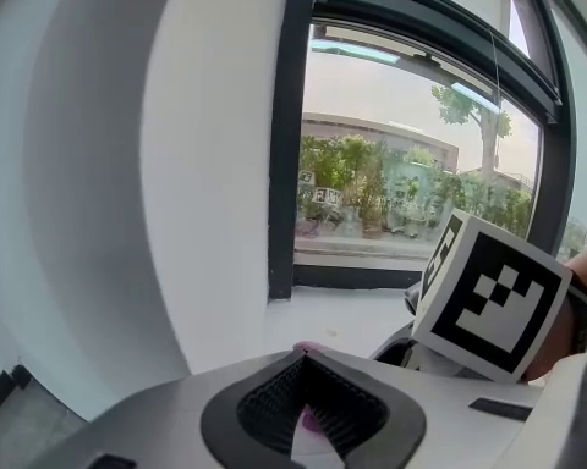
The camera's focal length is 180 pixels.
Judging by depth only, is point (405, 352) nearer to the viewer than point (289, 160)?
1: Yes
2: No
1
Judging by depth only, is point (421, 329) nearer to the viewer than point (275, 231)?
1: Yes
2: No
1
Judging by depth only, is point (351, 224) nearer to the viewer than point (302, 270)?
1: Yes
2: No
2
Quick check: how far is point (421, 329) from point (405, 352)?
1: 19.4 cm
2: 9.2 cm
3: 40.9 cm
2
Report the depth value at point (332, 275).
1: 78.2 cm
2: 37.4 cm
2
